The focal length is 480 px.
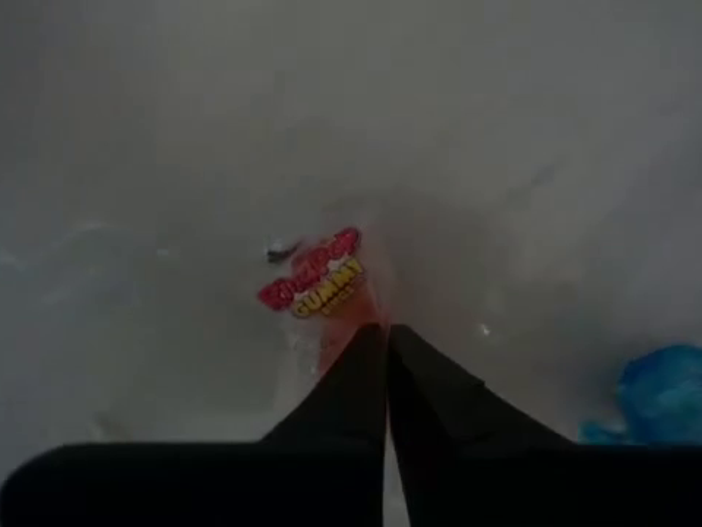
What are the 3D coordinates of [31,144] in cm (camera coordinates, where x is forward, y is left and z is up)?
(13.1, 8.9, 3.3)

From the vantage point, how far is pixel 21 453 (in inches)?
5.31

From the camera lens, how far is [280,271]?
128mm

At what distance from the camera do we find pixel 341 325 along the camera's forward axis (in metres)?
0.122

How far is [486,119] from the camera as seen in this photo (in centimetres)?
12.4

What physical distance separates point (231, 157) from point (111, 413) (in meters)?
0.080

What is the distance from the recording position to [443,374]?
0.260 ft

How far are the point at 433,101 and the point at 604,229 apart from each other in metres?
0.056

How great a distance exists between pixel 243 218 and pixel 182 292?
0.087 feet

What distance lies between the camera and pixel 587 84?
0.122 metres

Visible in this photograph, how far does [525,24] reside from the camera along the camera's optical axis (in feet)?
0.401

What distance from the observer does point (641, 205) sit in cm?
12.2

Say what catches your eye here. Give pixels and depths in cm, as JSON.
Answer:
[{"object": "red candy packet", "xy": [318, 290], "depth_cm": 12.0}, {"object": "blue lollipop", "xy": [679, 394], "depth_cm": 11.3}]

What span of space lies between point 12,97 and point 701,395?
0.646ft

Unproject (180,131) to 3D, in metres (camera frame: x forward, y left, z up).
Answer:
(0.128, 0.046, 0.036)
